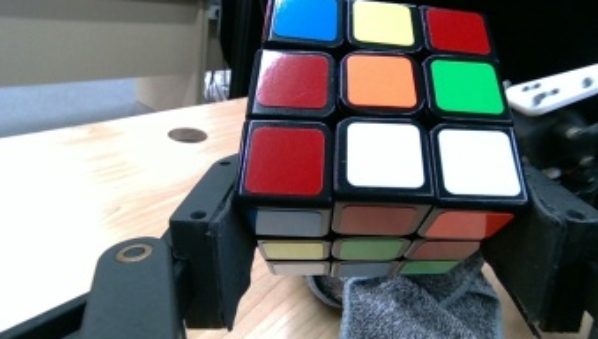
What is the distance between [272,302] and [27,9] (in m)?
1.49

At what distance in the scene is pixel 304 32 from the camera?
0.10 m

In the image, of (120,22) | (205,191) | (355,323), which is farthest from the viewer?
(120,22)

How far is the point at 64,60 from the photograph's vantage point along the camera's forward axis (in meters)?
1.47

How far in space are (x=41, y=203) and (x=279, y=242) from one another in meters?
0.32

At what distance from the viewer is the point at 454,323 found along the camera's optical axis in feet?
0.74

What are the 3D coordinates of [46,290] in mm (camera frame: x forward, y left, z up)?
(260, 164, -79)

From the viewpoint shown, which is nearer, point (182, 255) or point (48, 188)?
point (182, 255)

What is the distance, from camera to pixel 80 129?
473 millimetres

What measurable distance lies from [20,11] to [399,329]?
5.143 ft

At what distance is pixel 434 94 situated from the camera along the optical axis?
8.8 centimetres

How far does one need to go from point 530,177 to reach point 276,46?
6.9cm

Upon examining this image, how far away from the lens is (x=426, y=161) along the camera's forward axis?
8.0 cm

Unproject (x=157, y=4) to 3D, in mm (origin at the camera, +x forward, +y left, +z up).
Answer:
(1639, 582, 686)

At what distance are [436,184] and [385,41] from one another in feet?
0.13

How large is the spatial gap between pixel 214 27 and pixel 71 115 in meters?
0.73

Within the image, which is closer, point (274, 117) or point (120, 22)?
point (274, 117)

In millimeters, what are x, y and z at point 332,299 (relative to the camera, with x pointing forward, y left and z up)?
(265, -24, -90)

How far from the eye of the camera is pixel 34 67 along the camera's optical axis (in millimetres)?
1404

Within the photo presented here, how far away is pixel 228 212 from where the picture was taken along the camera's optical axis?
0.08 metres

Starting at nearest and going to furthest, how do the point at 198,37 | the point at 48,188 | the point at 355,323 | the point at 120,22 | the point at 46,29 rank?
the point at 355,323 < the point at 48,188 < the point at 46,29 < the point at 120,22 < the point at 198,37

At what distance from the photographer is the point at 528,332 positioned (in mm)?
285

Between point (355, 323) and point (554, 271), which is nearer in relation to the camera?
point (554, 271)
